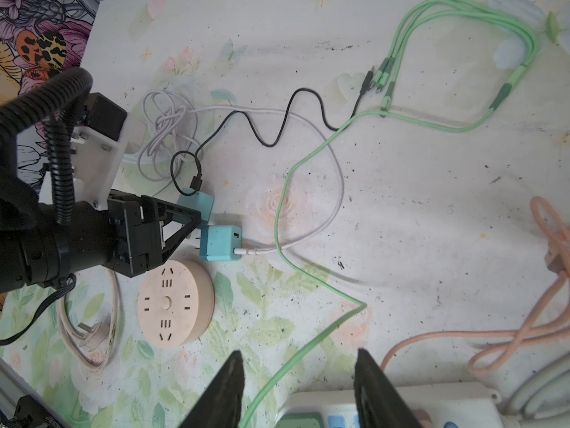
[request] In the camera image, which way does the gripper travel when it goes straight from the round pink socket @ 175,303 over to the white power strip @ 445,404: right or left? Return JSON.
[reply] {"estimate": "right"}
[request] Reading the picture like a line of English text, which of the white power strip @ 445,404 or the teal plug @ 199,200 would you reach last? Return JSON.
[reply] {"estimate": "the white power strip"}
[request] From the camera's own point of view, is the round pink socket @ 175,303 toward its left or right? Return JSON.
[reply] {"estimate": "left"}
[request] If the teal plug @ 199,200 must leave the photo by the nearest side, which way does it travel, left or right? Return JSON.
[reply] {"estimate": "left"}
